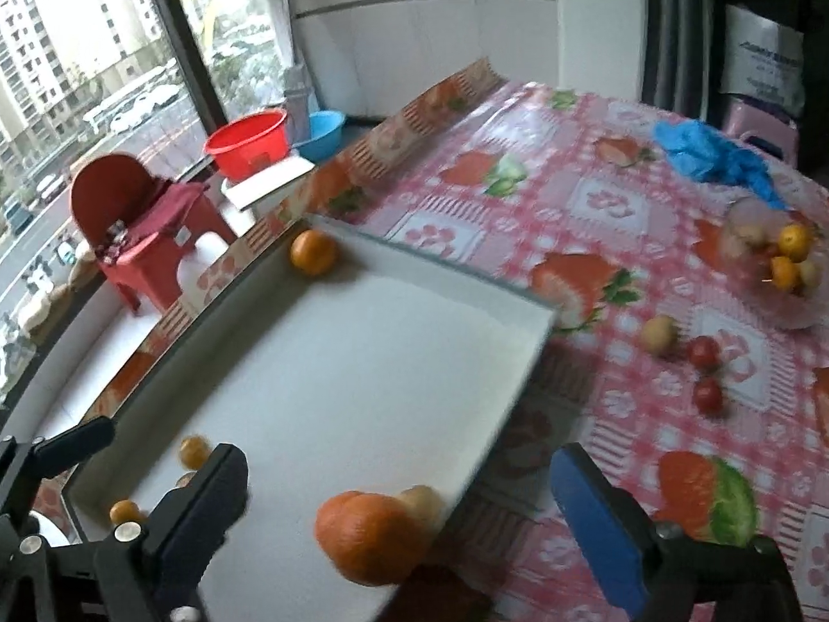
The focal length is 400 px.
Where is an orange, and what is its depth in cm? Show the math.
Pixel: (312, 253)
Opposite edges: (303, 272), (323, 233)
Size in pixels = √((323 − 303)² + (272 − 233)²) = 44 px
Physical size ≈ 3.3 cm
Distance = focal length × physical size / size in pixels = 400 × 3.3 / 44 = 30.0 cm
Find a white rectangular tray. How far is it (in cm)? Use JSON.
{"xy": [380, 375], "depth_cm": 24.5}
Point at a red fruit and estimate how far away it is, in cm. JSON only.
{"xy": [704, 351], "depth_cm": 19.6}
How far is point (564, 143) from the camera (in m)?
0.386
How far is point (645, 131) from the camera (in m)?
0.392
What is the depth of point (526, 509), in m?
0.185
